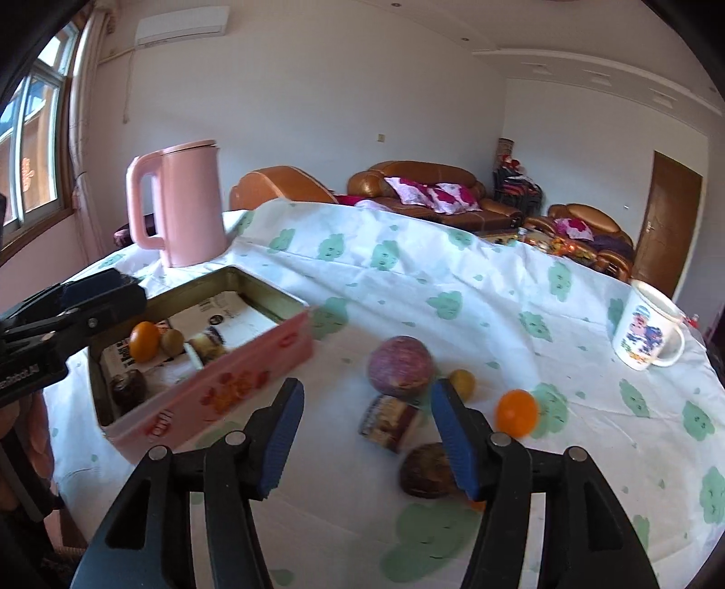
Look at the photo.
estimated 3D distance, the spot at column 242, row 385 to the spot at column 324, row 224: 0.35 metres
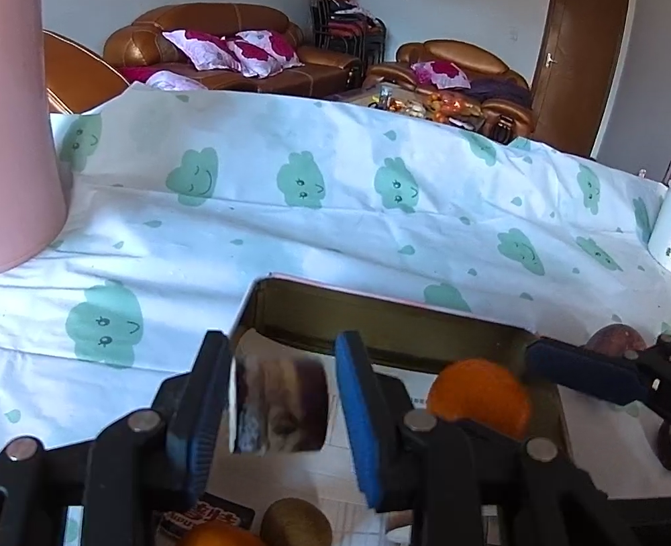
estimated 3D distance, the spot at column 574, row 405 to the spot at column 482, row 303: 0.10 metres
